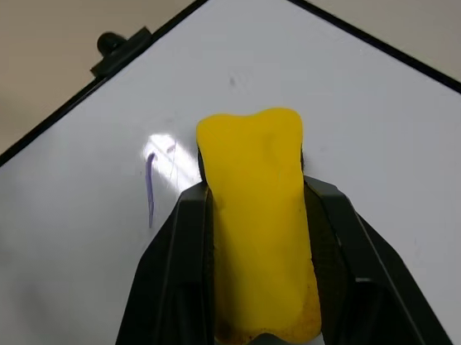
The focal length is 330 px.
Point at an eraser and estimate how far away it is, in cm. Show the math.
Pixel: (254, 211)
Edges: (247, 115), (269, 334)
Size in pixels = sqrt((269 - 247)^2 + (334 - 115)^2) = 220 px
Physical size: about 6.4 cm
Distance from the camera = focal length * physical size / size in pixels = 330 * 6.4 / 220 = 9.6 cm
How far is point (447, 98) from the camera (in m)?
0.13
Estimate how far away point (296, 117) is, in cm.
10.8
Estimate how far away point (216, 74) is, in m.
0.14
